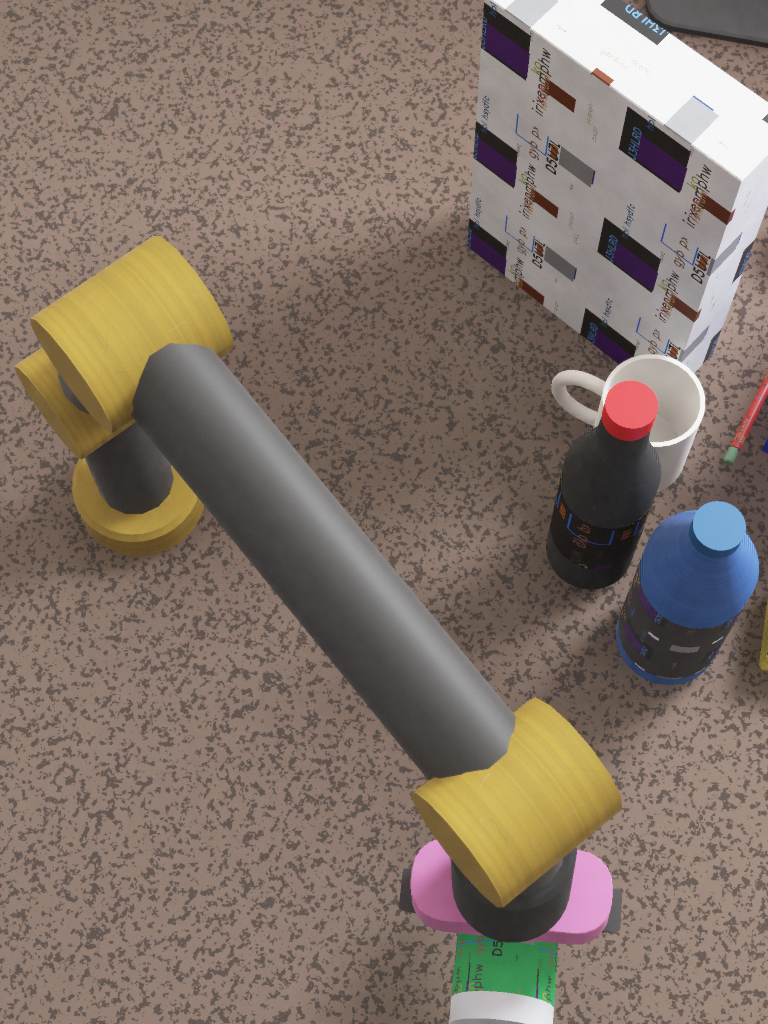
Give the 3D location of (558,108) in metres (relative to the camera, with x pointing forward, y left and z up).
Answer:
(1.028, -0.106, 0.245)

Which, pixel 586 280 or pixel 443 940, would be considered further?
pixel 586 280

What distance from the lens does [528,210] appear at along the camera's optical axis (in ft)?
3.77

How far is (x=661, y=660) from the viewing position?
1.09 meters

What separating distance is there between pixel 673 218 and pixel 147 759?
48.5 cm

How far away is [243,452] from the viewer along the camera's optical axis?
0.79 m

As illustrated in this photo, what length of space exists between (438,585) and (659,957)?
0.931 ft

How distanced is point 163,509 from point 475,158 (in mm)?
319

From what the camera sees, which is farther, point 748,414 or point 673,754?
point 748,414

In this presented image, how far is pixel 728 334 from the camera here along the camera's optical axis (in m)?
1.23

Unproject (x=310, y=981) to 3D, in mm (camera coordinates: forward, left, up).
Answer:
(1064, 46, -295)

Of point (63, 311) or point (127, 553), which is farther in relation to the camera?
point (127, 553)

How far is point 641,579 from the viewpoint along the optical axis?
1.03 metres

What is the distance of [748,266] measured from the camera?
4.110 ft

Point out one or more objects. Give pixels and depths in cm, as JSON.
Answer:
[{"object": "bottle", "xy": [606, 491], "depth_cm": 101.7}]

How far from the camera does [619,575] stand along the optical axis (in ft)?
3.78

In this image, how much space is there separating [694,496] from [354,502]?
0.24 meters

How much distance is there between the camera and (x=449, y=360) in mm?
1226
